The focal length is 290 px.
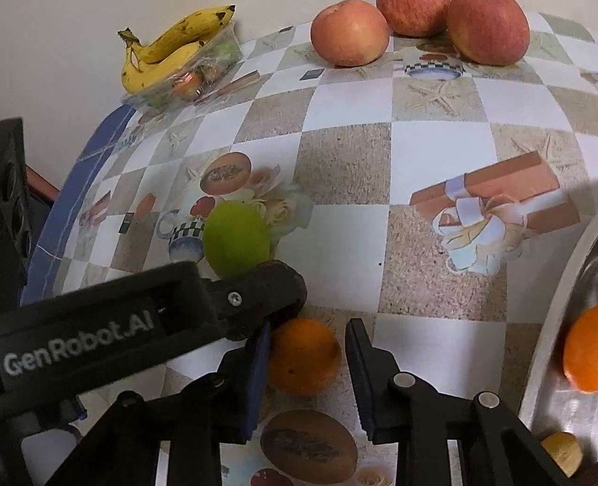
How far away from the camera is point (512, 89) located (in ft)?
0.484

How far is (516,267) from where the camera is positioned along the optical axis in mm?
113

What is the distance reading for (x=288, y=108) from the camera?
0.225m

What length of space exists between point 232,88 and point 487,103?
267 millimetres

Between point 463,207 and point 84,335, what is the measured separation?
16.6 cm

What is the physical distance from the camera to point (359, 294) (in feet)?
0.472

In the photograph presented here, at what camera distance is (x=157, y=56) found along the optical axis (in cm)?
31.6

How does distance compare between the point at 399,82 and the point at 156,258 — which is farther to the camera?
the point at 156,258

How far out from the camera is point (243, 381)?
78mm

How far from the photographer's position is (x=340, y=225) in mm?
164

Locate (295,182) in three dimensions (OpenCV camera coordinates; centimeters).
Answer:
(-0.2, -4.1, 19.1)

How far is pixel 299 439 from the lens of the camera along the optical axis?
12.1 centimetres

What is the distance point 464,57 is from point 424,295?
0.218 metres

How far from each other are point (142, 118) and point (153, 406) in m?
0.479

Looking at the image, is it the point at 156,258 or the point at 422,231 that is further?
the point at 156,258

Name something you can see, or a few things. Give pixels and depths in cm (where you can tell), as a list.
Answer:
- loose orange (303, 355): 10.9 cm
- clear tray (224, 45)

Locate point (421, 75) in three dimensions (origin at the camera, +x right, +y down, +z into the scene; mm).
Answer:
(97, -136, 187)

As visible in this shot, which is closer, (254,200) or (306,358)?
(306,358)
